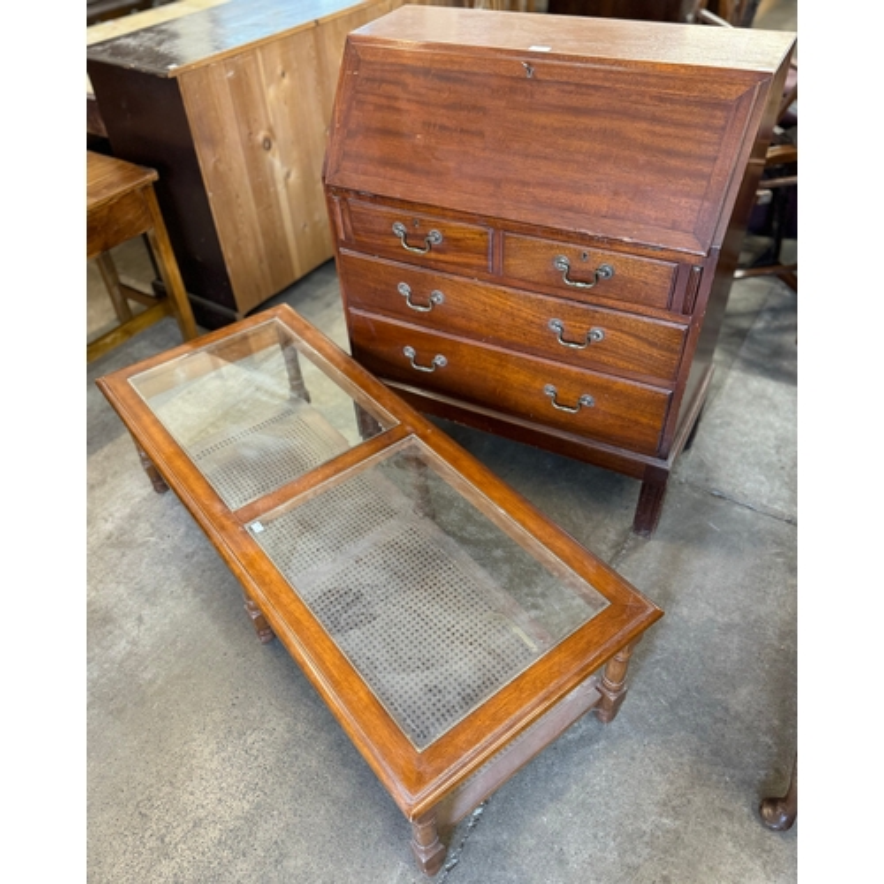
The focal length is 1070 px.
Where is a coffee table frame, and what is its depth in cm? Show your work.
Location: (326, 665)
Endpoints: (156, 358), (543, 745)
Size in pixels = sqrt((543 - 156)**2 + (745 - 358)**2) = 547 px
Physical size ~ 91.8 cm
Depth = focal length * physical size / size in pixels = 1070 * 91.8 / 547 = 179.6 cm
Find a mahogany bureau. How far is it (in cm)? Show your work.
Location: (547, 220)
Endpoints: (508, 15), (635, 531)
Size in pixels = sqrt((635 - 508)**2 + (531 - 15)**2) = 531 px
Physical size ~ 102.4 cm
Depth = focal length * physical size / size in pixels = 1070 * 102.4 / 531 = 206.3 cm
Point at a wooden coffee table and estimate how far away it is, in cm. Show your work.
Location: (384, 561)
Endpoints: (177, 349), (554, 736)
Size in pixels = sqrt((554 - 177)**2 + (736 - 349)**2) = 540 px
Physical size ~ 97.9 cm
Depth = focal length * physical size / size in pixels = 1070 * 97.9 / 540 = 194.0 cm
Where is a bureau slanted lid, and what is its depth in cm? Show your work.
Location: (556, 119)
Endpoints: (336, 108), (768, 129)
Size in pixels = sqrt((768 - 336)**2 + (129 - 108)**2) = 433 px
Physical size ~ 80.0 cm
Depth = focal length * physical size / size in pixels = 1070 * 80.0 / 433 = 197.7 cm
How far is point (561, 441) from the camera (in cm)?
228.8
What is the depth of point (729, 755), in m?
1.979
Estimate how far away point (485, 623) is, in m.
1.847
